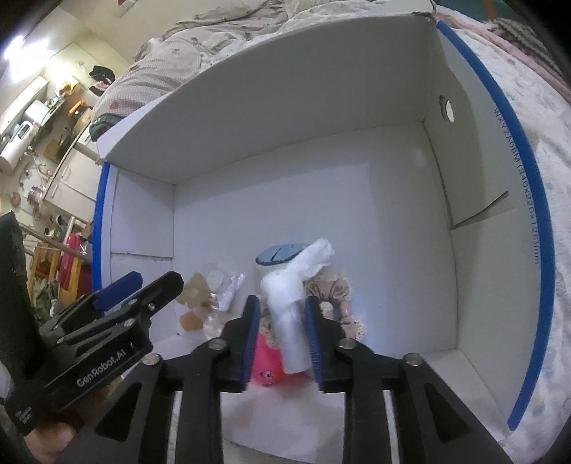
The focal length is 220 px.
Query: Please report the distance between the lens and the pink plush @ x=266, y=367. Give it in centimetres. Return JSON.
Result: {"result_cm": 13.9}
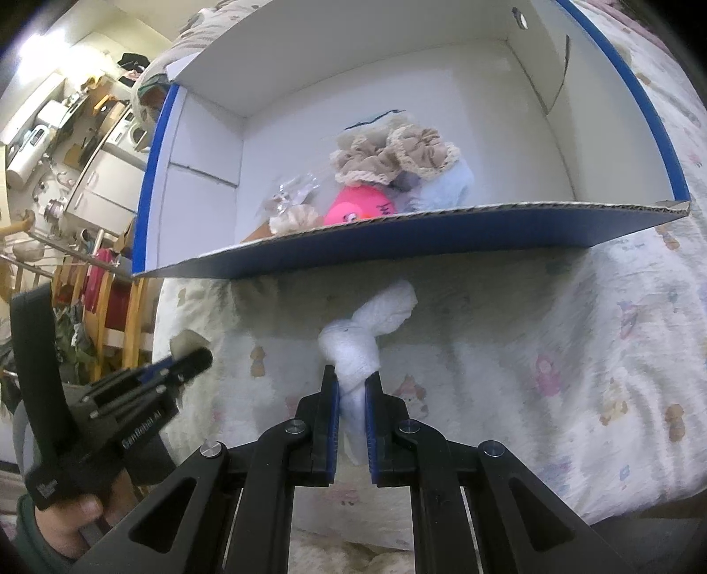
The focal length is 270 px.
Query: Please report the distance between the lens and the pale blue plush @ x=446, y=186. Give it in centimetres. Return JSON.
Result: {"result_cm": 12.7}
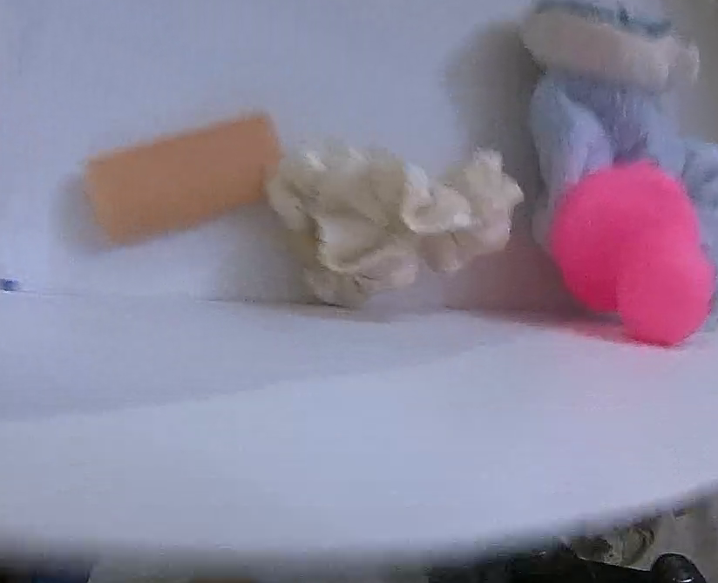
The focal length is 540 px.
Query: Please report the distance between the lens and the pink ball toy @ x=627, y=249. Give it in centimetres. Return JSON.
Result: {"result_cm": 12.8}
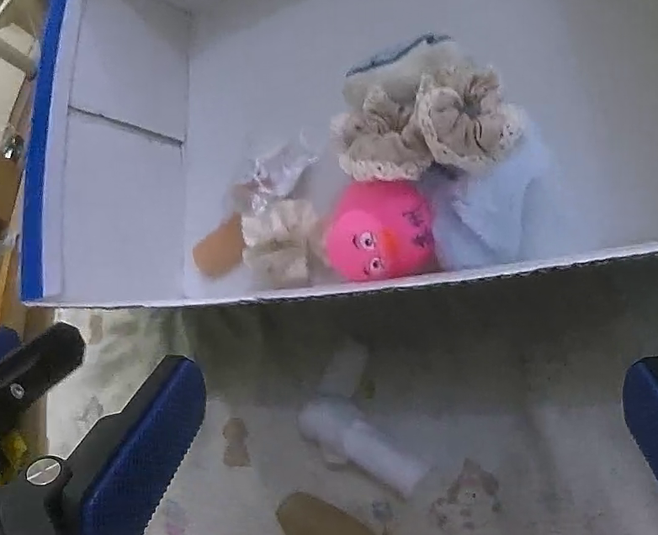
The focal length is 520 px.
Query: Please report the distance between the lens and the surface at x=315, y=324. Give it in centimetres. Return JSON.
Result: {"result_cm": 26.7}
